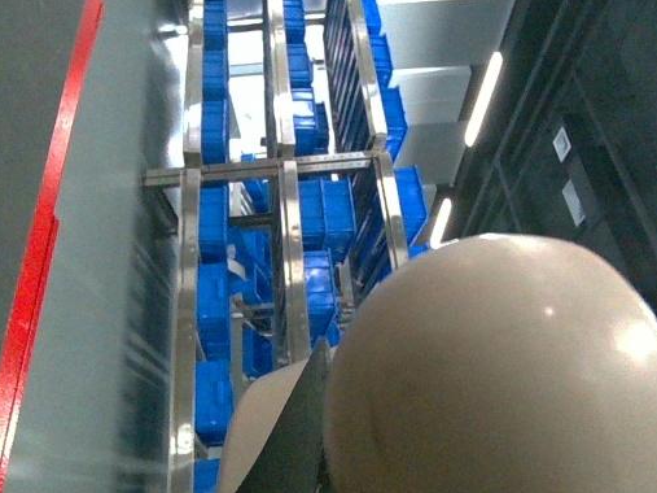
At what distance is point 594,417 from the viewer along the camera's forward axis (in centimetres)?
6.9

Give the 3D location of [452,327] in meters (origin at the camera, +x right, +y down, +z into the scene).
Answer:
(0.018, 0.012, 0.077)

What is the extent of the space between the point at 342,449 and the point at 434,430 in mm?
16

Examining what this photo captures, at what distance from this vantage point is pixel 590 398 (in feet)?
0.229

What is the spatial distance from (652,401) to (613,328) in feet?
0.035

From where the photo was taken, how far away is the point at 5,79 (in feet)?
1.236

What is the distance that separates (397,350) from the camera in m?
0.079

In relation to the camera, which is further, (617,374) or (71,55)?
(71,55)

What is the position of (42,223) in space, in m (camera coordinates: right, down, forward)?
(-0.213, -0.017, 0.388)

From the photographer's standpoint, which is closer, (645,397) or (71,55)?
(645,397)

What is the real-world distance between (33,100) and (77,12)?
16.3 cm

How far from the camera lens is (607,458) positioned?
68mm

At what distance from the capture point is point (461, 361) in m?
0.075

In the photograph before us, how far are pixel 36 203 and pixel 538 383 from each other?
39.4 cm

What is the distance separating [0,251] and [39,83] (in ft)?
0.581

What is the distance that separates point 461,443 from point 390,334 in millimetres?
19

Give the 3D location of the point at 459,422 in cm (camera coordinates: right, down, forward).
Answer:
(1.8, 2.5, 7.3)

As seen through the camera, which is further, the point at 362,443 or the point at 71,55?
the point at 71,55

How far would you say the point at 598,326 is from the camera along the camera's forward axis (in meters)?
0.074

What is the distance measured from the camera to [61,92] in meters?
0.461

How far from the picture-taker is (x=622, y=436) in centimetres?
6.8
